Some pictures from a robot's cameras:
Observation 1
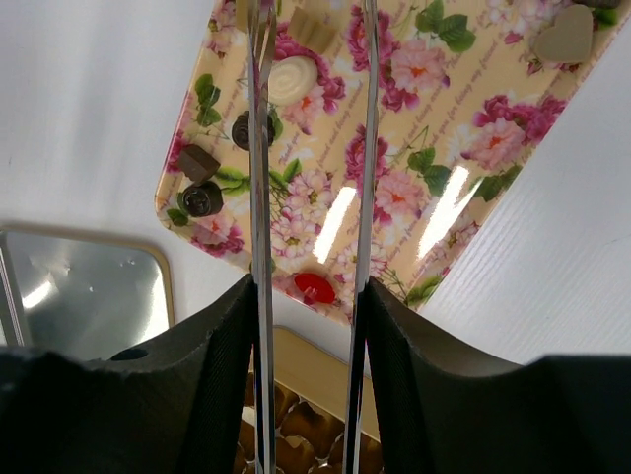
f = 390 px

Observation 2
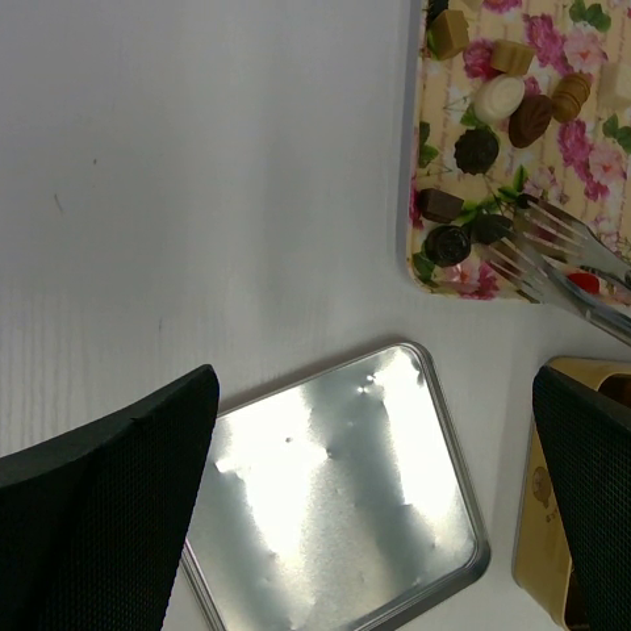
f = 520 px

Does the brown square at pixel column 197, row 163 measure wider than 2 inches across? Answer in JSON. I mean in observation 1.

{"value": false}

